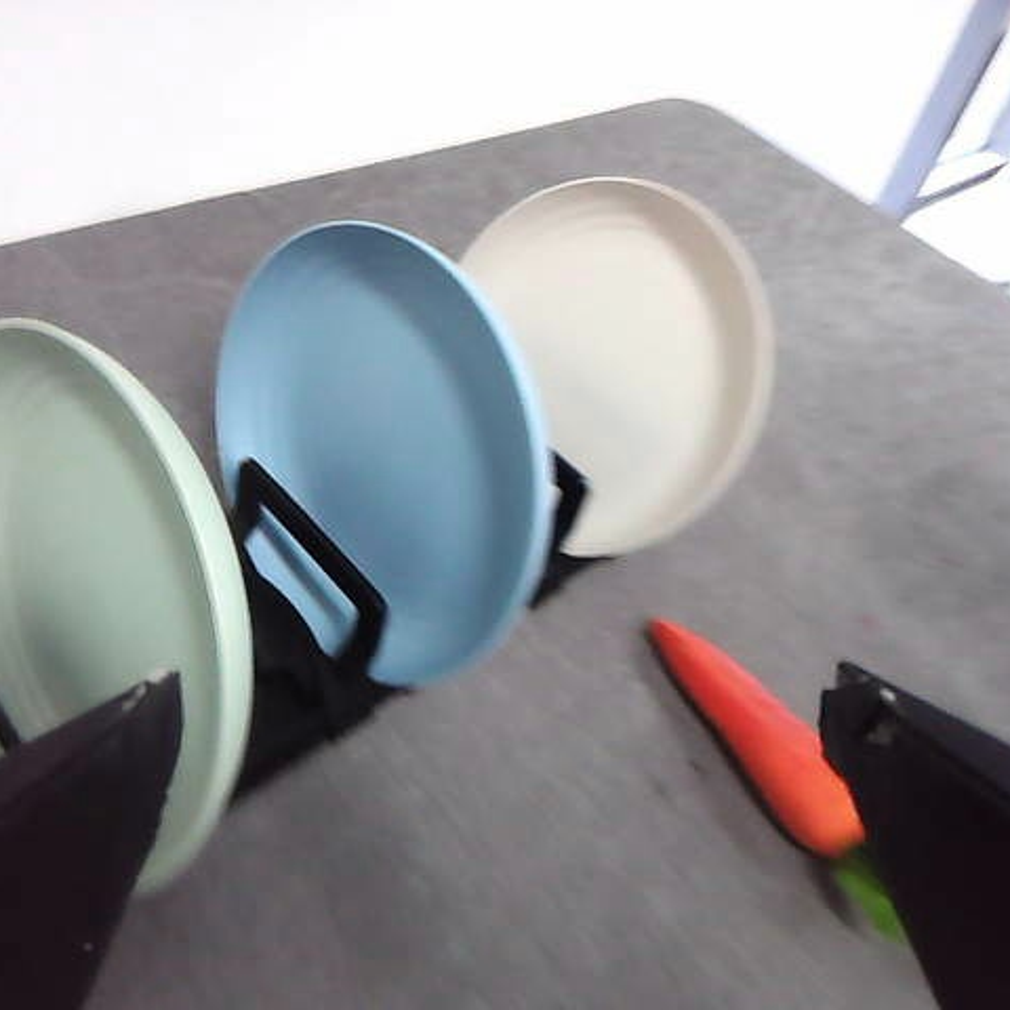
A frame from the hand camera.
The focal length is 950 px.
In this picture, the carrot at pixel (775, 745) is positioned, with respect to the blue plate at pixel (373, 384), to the right.
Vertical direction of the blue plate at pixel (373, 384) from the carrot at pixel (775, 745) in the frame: up
